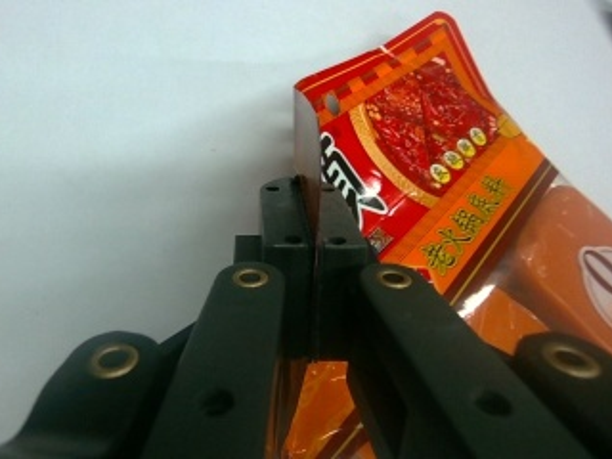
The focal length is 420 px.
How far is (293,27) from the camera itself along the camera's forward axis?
178 mm

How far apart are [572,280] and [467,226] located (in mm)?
39

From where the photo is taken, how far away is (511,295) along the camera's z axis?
0.135 m

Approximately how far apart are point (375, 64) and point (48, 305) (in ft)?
0.472

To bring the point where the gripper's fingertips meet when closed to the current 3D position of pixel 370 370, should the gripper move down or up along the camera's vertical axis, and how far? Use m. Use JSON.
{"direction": "down", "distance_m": 0.030}

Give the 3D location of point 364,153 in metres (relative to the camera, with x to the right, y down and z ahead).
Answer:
(0.020, -0.027, 0.148)

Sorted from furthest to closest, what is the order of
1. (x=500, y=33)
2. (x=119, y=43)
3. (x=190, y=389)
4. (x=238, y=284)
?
(x=500, y=33) > (x=119, y=43) > (x=238, y=284) > (x=190, y=389)

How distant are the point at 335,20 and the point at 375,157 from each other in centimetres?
8.3

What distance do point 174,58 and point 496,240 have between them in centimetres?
12.8

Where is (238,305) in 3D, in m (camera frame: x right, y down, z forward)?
(-0.012, 0.013, 0.069)

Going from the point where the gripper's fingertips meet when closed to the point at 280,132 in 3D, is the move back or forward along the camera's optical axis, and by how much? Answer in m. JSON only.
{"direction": "forward", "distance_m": 0.040}

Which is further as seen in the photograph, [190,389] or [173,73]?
[173,73]

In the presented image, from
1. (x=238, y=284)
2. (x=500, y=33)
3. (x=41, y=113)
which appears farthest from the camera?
(x=500, y=33)

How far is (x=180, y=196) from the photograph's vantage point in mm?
121

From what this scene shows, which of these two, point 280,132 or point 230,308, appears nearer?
point 230,308

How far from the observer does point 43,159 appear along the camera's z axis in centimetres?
10.9

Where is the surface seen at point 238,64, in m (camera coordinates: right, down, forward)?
(-0.026, -0.063, 0.156)

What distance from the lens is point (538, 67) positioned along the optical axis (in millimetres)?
247

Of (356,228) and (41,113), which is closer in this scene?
(356,228)

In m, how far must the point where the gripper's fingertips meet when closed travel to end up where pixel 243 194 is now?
0.028

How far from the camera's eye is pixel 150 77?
0.136 metres

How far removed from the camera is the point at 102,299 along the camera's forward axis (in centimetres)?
10.0

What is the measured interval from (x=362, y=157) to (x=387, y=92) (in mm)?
37

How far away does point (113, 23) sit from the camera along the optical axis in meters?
0.140

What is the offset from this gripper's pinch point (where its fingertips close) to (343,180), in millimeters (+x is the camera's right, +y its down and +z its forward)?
(17, -12, 32)

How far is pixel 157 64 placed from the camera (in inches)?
5.52

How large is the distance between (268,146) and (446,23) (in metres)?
0.108
